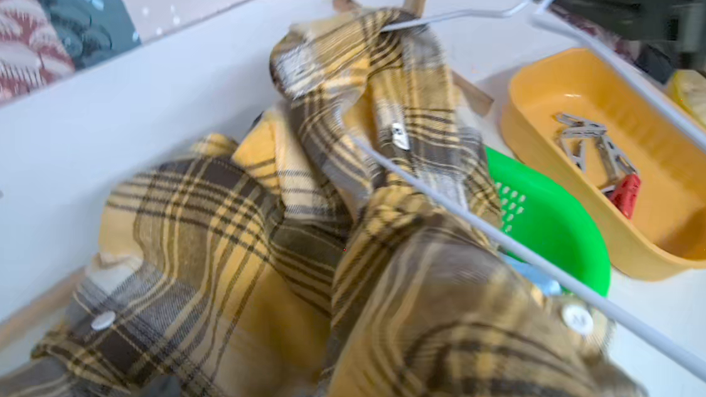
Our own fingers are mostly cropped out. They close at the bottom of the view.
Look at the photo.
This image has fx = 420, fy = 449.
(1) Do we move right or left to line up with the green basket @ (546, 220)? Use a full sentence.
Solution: Relative to my fingers, the green basket is on my right.
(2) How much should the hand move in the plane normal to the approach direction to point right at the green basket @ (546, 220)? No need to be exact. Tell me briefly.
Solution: You'd move 16 cm to the right and 12 cm down.
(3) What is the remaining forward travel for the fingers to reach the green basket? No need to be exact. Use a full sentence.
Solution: The along-axis distance from the fingertips to the green basket works out to 23 cm.
